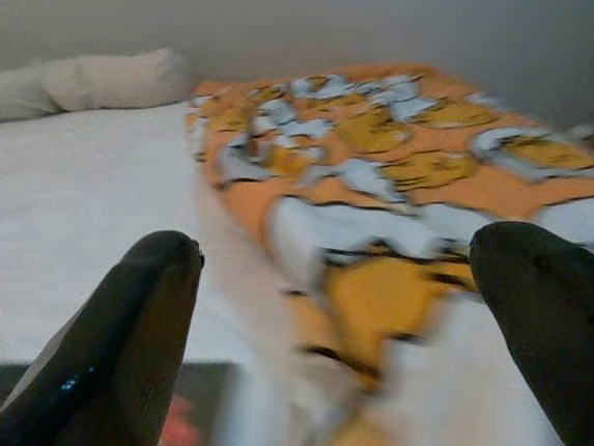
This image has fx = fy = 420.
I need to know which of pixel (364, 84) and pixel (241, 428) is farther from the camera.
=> Pixel (364, 84).
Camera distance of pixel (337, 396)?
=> Around 22.0 centimetres.
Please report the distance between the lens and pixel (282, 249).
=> Around 28.9 centimetres.
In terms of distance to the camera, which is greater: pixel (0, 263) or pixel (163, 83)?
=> Pixel (163, 83).
